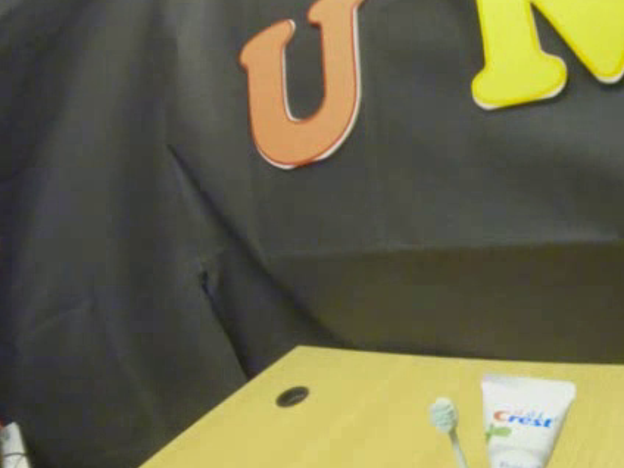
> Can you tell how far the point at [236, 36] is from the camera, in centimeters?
~86.1 centimeters
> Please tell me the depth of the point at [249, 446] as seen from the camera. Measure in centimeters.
~57.5 centimeters
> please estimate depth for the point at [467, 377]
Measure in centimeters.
~53.5 centimeters
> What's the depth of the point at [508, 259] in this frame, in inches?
~19.9 inches
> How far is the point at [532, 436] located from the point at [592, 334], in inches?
~13.3 inches
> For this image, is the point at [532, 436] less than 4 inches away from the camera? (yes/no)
no
